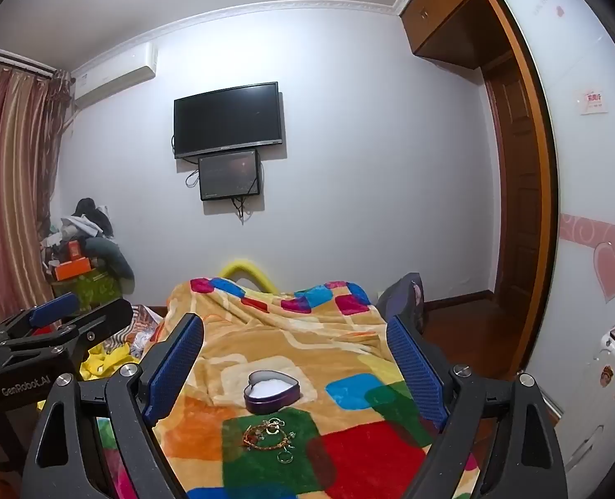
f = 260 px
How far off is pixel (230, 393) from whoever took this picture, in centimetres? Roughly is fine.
42

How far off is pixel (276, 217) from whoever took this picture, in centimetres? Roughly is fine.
164

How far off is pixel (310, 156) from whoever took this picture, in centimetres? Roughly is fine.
157

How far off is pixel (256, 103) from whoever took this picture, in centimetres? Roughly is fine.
141

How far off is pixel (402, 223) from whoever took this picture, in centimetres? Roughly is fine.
169

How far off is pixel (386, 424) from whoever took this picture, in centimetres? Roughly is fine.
31

